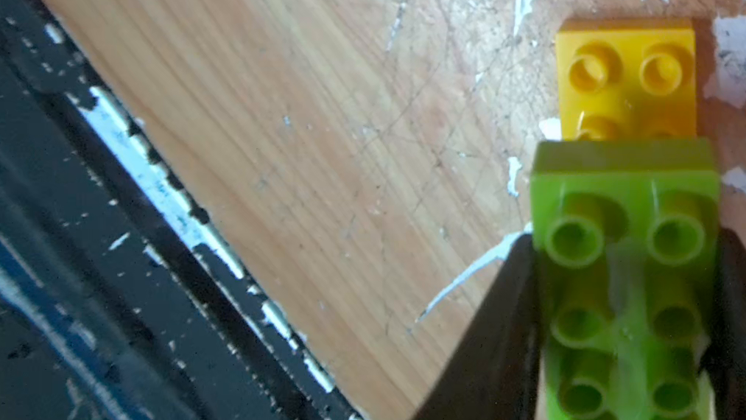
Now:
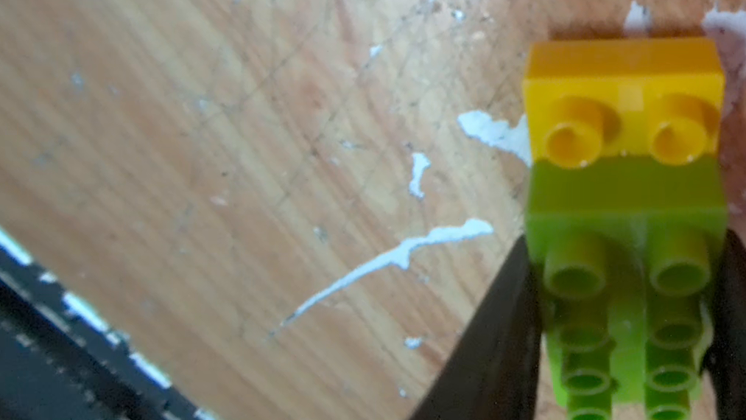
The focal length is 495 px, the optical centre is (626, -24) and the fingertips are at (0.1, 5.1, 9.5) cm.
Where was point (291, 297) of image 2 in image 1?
[423, 294]
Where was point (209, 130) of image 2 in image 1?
[368, 151]
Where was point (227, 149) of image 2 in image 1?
[380, 166]
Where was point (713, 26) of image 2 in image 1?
[720, 30]
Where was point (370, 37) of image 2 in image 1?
[475, 67]
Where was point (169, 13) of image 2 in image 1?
[345, 65]
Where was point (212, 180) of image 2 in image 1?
[369, 192]
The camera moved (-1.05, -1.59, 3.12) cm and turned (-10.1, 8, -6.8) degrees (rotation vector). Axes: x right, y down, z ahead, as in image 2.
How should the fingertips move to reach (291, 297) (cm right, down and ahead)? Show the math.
Same point in image 1: (423, 294)
Lens distortion: small
Corrected for the turn = (423, 294) rotated by (10.1, -8, 6.8) degrees = (328, 171)
Parallax in y = 171 - 297 = -126 px
Pixels from centre = 171 - (-24) = 195 px
Depth = (focal length * move down - pixels from centre * move ahead) / parallax = (495 * (-1.59) - 195 * 3.12) / (-126) = (-787.05 - 608.4) / (-126) = -1395.45 / (-126) = 11.1 cm
Right of the camera ~ -7.5 cm
Down from the camera ~ 6.7 cm
From the fingertips = (right, down, depth) - fingertips = (-7.5, 6.7, 11.1) - (0.1, 5.1, 9.5) = (-7.6, 1.6, 1.6) cm
Between the fingers? no
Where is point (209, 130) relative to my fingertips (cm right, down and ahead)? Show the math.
Same point in image 1: (368, 151)
Lens distortion: small
Corrected for the turn = (368, 151) rotated by (10.1, -8, 6.8) degrees = (271, 32)
Parallax in y = 32 - 130 = -98 px
Pixels from centre = 32 - (-24) = 56 px
Depth = (focal length * move down - pixels from centre * move ahead) / parallax = (495 * (-1.59) - 56 * 3.12) / (-98) = (-787.05 - 174.72) / (-98) = -961.77 / (-98) = 9.8 cm
Right of the camera ~ -8.3 cm
Down from the camera ~ 2.9 cm
From the fingertips = (right, down, depth) - fingertips = (-8.3, 2.9, 9.8) - (0.1, 5.1, 9.5) = (-8.4, -2.2, 0.3) cm
Between the fingers? no
